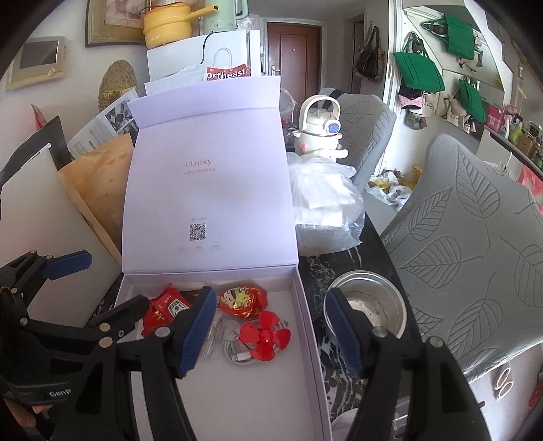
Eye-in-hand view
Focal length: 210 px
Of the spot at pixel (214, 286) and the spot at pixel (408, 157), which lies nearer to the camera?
The spot at pixel (214, 286)

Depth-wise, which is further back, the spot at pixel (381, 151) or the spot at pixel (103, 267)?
The spot at pixel (381, 151)

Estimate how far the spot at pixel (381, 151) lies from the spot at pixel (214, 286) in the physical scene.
Around 46.4 cm

